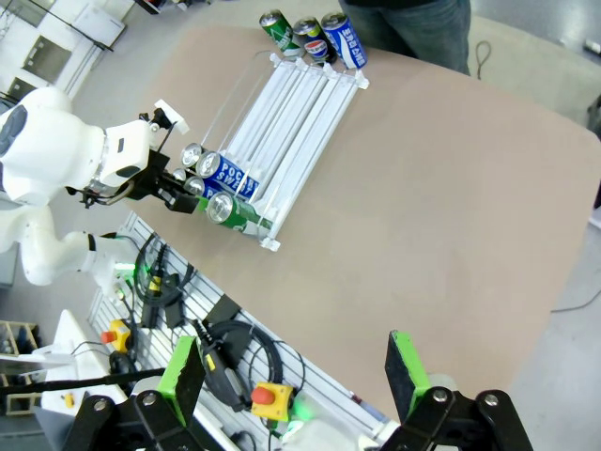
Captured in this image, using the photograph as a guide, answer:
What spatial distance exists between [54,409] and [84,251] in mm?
811

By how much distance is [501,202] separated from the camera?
0.48m

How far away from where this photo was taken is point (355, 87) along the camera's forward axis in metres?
0.63

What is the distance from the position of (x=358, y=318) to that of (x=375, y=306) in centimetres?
3.4

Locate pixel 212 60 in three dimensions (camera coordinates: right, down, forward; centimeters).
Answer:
(-24.5, -48.2, 84.3)

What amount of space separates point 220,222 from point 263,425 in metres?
0.51

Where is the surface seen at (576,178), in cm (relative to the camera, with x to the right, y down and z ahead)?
(45.4, -9.3, 42.7)

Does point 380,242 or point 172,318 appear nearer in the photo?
point 380,242

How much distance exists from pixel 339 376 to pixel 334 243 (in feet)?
0.75

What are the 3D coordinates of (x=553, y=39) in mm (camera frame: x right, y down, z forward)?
(1338, -1029, 1228)

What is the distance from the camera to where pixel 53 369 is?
97.7 cm

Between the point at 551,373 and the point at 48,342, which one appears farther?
the point at 48,342

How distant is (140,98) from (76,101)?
1.57 m

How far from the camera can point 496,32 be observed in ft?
4.51

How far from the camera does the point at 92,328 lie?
107.2 centimetres

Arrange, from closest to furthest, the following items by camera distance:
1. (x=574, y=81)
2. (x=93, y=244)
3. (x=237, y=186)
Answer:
(x=237, y=186), (x=93, y=244), (x=574, y=81)

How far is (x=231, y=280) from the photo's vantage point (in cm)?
66.7

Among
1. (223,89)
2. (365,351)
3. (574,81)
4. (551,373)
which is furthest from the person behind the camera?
(574,81)

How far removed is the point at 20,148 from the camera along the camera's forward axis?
0.926ft

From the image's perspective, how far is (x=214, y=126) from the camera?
0.78 meters

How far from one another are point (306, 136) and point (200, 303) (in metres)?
0.52

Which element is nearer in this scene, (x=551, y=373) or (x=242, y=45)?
(x=242, y=45)

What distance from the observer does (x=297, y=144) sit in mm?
656
